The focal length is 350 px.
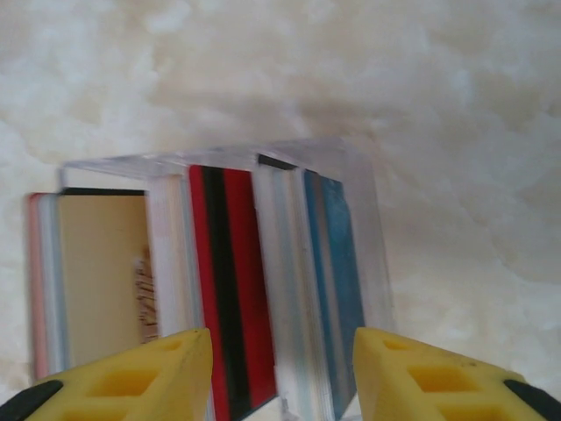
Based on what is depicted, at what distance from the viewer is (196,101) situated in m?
0.183

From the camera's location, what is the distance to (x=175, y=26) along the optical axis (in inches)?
7.38

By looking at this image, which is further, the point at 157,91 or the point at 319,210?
the point at 157,91

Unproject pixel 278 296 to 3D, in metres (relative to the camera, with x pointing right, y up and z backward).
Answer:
(-0.001, -0.027, -0.112)

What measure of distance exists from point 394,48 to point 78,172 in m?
0.180

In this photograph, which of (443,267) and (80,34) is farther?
(80,34)

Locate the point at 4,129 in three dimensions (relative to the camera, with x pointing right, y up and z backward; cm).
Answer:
(-15.5, 4.8, -19.2)

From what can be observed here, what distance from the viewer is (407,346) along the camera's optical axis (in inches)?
3.06

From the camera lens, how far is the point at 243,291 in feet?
0.405

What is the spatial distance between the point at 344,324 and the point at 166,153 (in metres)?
0.124

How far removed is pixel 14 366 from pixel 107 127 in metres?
0.136

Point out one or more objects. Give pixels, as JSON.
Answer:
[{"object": "clear tray", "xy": [372, 237]}]

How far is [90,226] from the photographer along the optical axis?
4.33 inches

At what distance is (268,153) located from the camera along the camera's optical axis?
0.177m

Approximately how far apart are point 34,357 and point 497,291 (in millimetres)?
188

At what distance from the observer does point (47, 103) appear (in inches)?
7.51

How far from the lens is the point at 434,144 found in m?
0.171

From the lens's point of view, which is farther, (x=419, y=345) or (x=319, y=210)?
(x=319, y=210)
